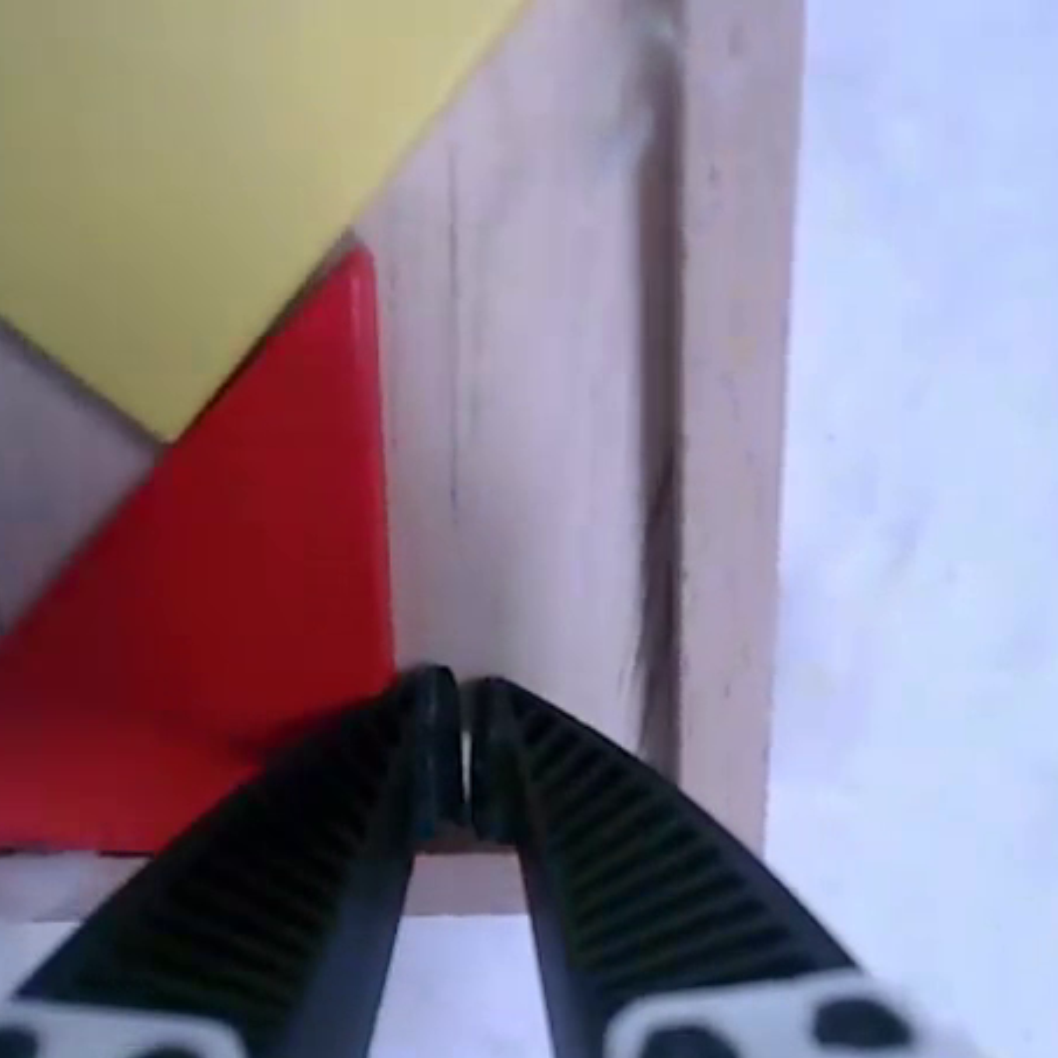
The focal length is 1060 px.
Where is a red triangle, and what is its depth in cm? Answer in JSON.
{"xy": [223, 613], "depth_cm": 12.8}
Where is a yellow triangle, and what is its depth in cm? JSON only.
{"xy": [129, 173], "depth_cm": 11.1}
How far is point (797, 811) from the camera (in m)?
0.145
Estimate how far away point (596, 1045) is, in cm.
7.8
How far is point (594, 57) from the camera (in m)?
0.106
